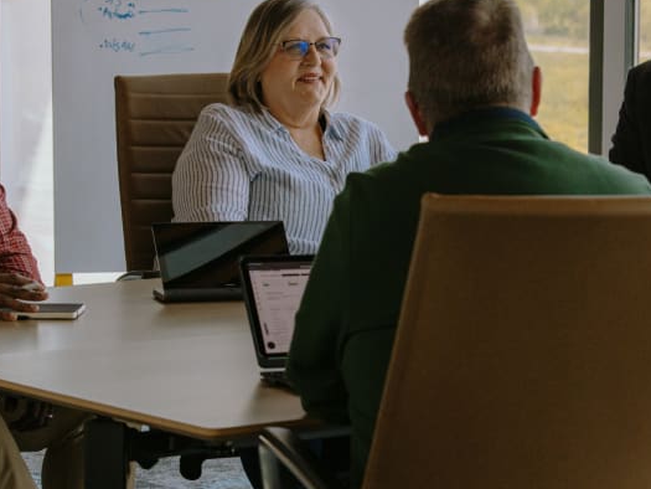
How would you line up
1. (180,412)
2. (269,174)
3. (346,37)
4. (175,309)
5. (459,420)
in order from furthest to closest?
1. (346,37)
2. (269,174)
3. (175,309)
4. (180,412)
5. (459,420)

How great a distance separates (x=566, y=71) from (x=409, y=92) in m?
3.99

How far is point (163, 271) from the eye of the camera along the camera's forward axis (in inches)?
129

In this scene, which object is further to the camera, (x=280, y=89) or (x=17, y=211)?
(x=17, y=211)

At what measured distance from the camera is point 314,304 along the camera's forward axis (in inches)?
82.3

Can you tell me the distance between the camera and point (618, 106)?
5921 mm

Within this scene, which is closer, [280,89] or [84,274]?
[280,89]

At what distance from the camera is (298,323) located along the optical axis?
2.12 m

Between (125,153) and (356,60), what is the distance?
1.64 metres

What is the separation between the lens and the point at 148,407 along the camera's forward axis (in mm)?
2274

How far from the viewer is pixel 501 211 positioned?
1793mm

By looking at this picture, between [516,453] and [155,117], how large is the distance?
2336mm

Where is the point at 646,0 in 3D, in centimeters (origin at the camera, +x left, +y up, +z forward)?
(-106, 81, 589)

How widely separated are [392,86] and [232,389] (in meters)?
3.23

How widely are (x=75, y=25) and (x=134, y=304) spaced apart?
2342 mm

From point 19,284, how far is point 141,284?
0.53m

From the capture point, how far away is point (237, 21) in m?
5.48

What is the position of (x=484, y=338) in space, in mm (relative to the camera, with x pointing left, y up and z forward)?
(-163, -96, 1828)

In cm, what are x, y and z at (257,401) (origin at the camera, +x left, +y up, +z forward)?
(9, -20, 233)

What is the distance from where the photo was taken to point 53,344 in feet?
9.08

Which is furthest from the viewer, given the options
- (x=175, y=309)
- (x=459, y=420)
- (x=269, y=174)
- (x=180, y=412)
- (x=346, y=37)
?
(x=346, y=37)

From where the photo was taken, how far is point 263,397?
7.72 ft

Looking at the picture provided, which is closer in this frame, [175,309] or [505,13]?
[505,13]
